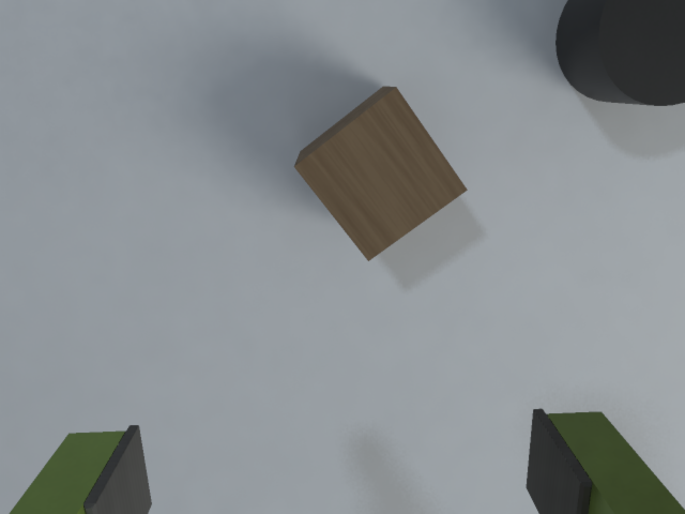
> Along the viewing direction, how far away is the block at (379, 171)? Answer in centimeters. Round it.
I'd estimate 16 centimeters.
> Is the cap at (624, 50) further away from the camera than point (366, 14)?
no
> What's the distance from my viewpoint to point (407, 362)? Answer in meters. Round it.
Roughly 0.22 meters.
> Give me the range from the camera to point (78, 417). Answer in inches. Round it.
It's roughly 9 inches from the lens.
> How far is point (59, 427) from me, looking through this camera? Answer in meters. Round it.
Depth: 0.22 meters.
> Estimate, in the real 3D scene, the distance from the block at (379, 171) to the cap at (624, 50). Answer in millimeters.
About 77 millimeters.
